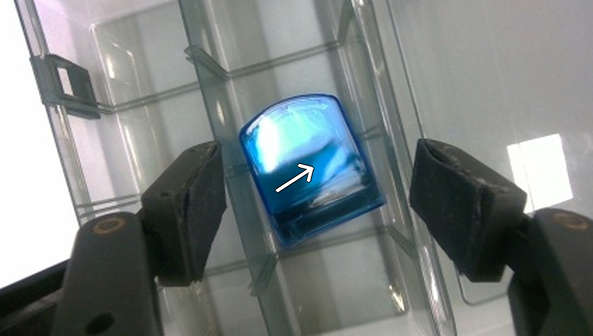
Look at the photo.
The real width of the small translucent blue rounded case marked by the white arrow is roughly five centimetres.
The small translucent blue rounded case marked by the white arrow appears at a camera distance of thirteen centimetres.
